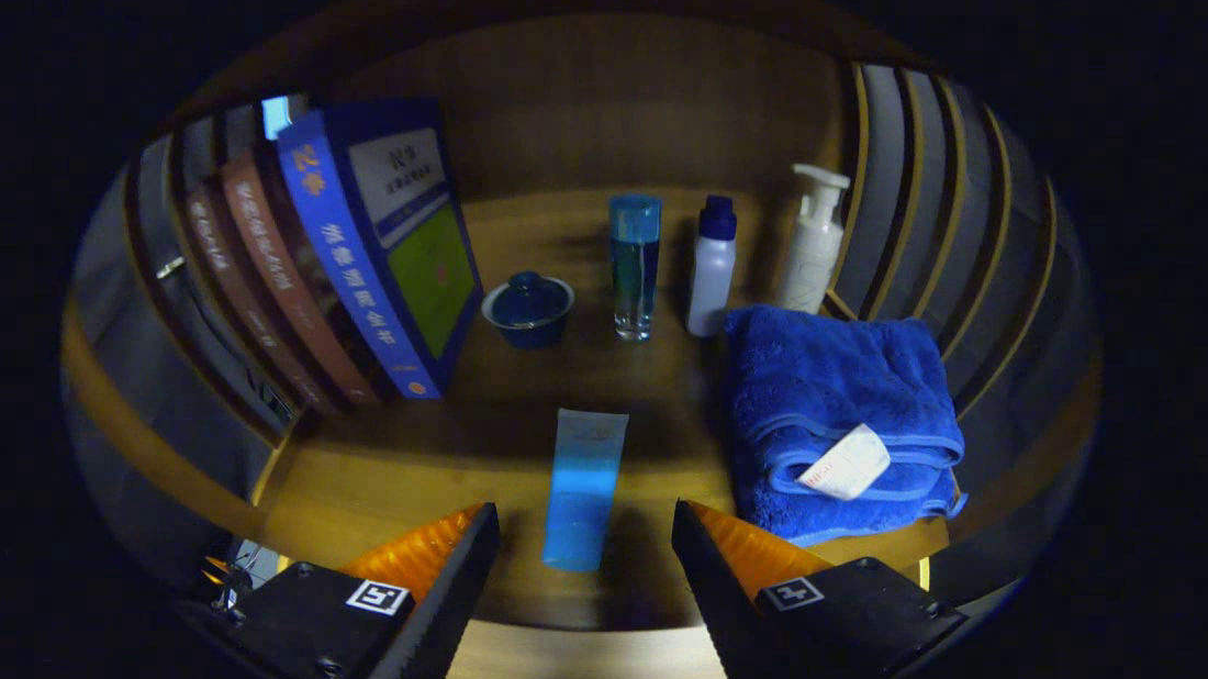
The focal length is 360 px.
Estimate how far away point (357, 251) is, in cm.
18.7
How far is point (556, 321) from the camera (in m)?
0.314
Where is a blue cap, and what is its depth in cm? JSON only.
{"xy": [717, 221], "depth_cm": 24.9}
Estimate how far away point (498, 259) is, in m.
0.392
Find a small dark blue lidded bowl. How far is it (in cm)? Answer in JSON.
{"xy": [527, 308], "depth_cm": 31.1}
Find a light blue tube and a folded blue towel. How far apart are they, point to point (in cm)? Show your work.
Light blue tube: pixel (583, 490), depth ≈ 22.3 cm
Folded blue towel: pixel (836, 423), depth ≈ 16.1 cm
Gap across the image ≈ 15.0 cm
Depth gap = 22.3 - 16.1 = 6.2 cm
Total distance = √(gap across the image² + depth gap²) = √(15.0² + 6.2²) = 16.2 cm
